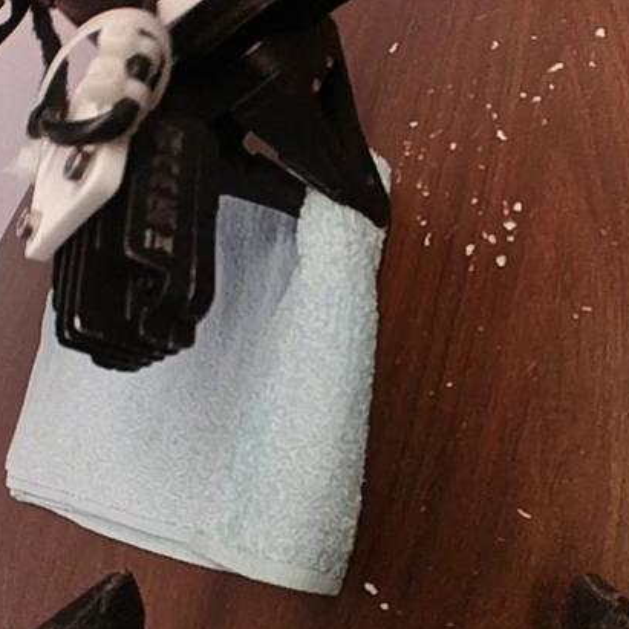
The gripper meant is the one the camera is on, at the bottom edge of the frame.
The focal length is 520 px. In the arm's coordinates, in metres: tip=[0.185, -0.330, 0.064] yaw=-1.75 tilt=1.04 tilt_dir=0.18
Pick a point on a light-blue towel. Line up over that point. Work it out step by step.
Light-blue towel: at (216, 458)
Where the gripper would land: (445, 609)
Error right in the picture ≈ -0.088 m
Error up in the picture ≈ 0.056 m
Picture right, in the arm's axes = (cos(yaw), sin(yaw)) = (cos(-1.75), sin(-1.75)) = (-0.178, -0.984)
Picture up, in the arm's axes = (-sin(yaw), cos(yaw)) = (0.984, -0.178)
Move = error right × picture right + error up × picture up = -0.088 × (-0.178, -0.984) + 0.056 × (0.984, -0.178) = (0.071, 0.077) m
New position = tip + move = (0.185, -0.330) + (0.071, 0.077) = (0.256, -0.253) m
Distance to move = √(0.071² + 0.077²) = 0.105 m
Lined up before the move (within 0.02 m)? 0.105 ≥ 0.02, so no
